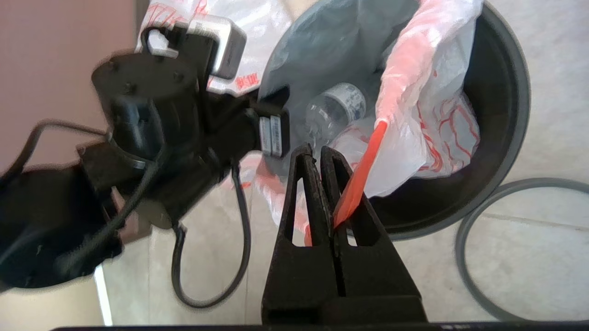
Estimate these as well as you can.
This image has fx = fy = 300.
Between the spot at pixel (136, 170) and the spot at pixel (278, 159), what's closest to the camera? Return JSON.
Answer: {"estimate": "spot at pixel (136, 170)"}
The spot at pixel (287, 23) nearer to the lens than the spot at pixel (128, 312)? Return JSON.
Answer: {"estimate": true}
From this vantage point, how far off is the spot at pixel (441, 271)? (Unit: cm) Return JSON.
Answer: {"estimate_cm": 52.7}
